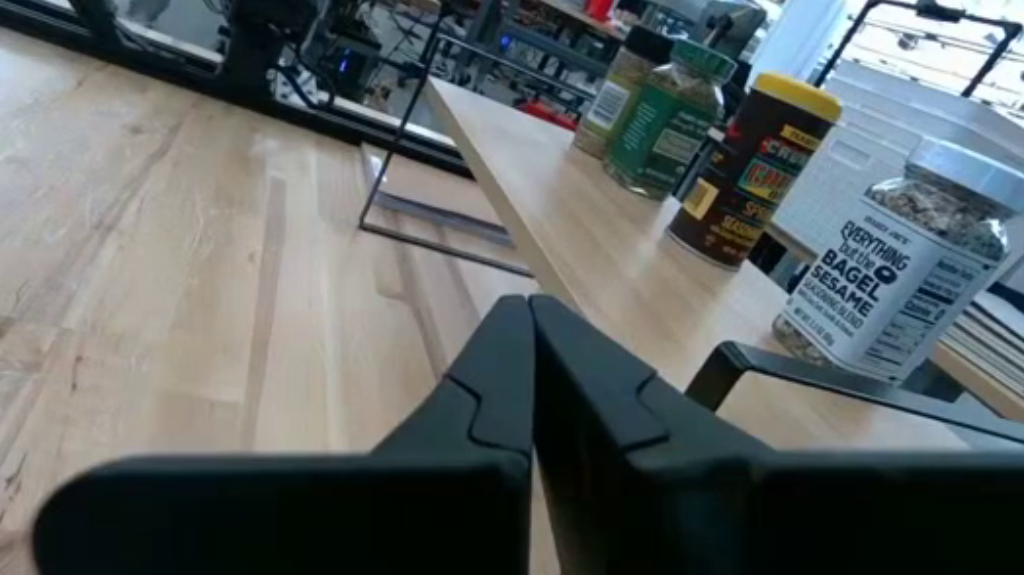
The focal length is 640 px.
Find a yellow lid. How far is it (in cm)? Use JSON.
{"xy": [806, 96], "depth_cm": 34.7}
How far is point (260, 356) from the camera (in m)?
0.365
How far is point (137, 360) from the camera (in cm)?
32.2
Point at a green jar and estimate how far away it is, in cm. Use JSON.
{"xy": [675, 112], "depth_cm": 43.4}
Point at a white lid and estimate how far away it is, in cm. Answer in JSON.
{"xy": [940, 157], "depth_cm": 25.2}
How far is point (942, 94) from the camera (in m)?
1.006
